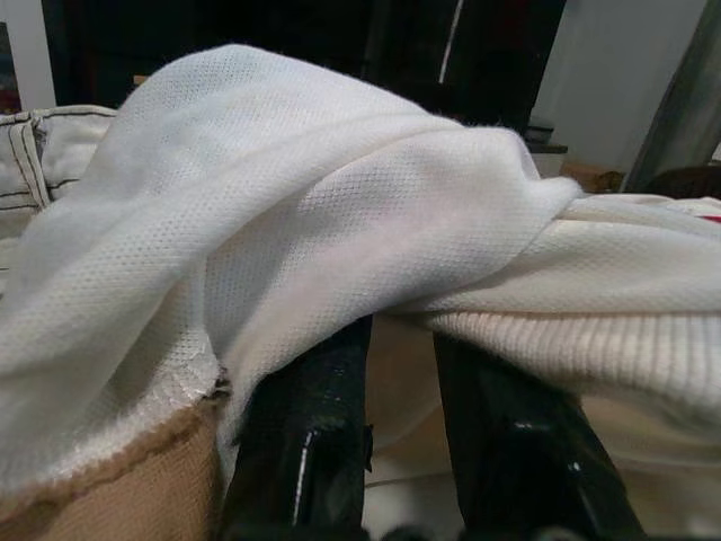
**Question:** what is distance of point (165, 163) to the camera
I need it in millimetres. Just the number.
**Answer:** 82

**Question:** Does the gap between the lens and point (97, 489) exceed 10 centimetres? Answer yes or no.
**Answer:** No.

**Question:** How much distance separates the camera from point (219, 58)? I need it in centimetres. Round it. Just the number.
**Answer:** 9

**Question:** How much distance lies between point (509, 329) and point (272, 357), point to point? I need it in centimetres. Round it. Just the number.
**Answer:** 4

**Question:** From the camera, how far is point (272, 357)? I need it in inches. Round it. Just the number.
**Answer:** 3

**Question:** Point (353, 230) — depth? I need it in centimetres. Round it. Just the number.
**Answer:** 8

